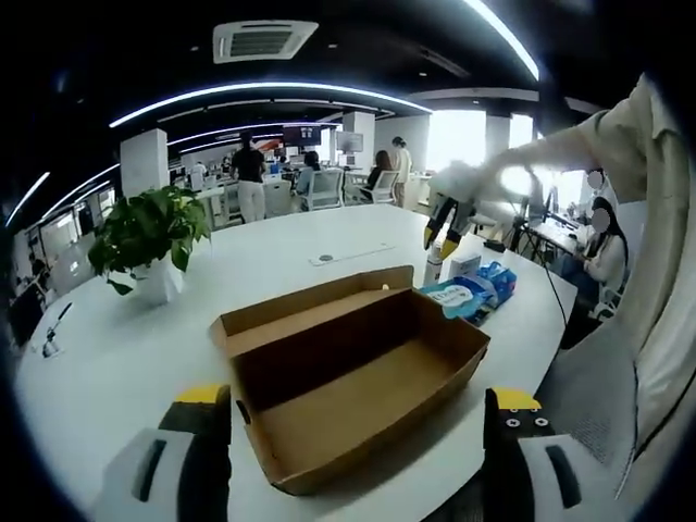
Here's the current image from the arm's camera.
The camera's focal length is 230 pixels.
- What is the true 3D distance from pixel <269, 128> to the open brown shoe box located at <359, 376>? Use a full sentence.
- Measured point to point, pixel <269, 128> and the open brown shoe box located at <359, 376> are 680.3 cm apart.
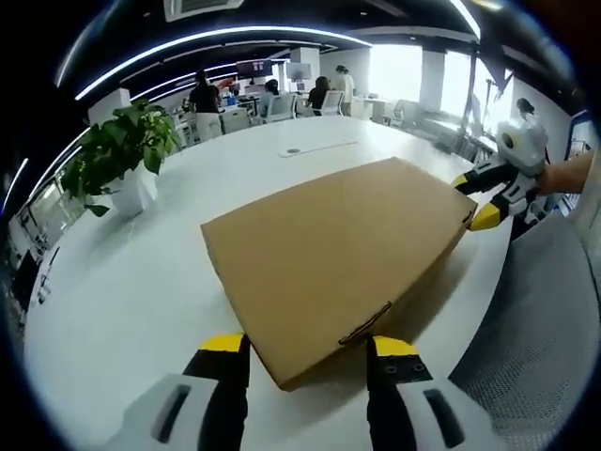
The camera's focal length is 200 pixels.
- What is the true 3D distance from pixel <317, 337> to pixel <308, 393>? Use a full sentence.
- Measured point to point, pixel <317, 337> and pixel <308, 393> are 10.1 cm apart.
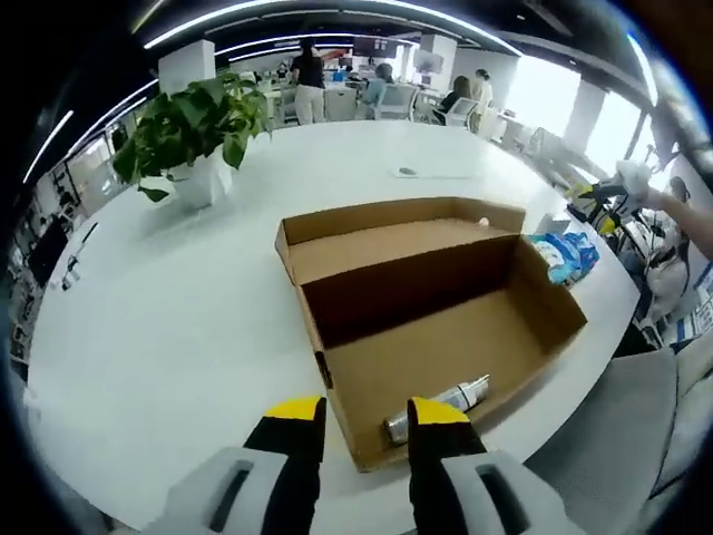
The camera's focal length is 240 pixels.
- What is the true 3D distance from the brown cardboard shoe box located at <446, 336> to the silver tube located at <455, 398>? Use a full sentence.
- Measured point to point, the brown cardboard shoe box located at <446, 336> and the silver tube located at <455, 398> are 8.8 cm apart.
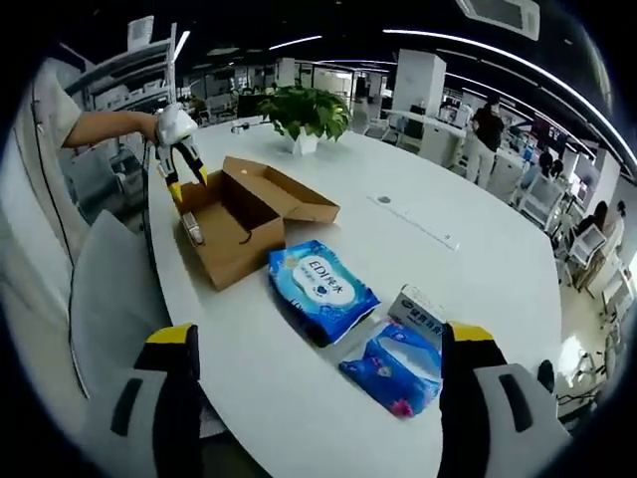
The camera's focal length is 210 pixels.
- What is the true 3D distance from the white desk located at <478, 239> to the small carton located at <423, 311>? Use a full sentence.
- Measured point to point, the white desk located at <478, 239> and the small carton located at <423, 311> are 39.0 cm apart.
